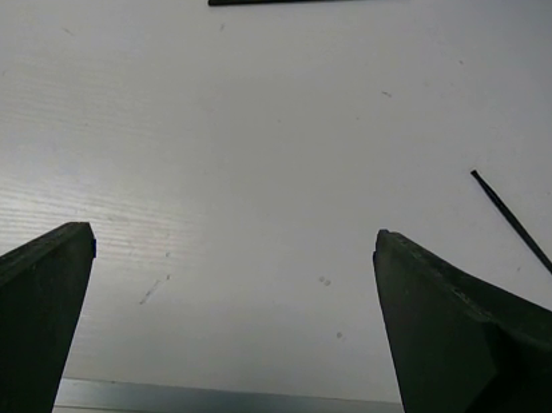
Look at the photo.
Are my fingertips within 0.9 m of the thin black stick at column 501, row 207? Answer yes or no.
Yes

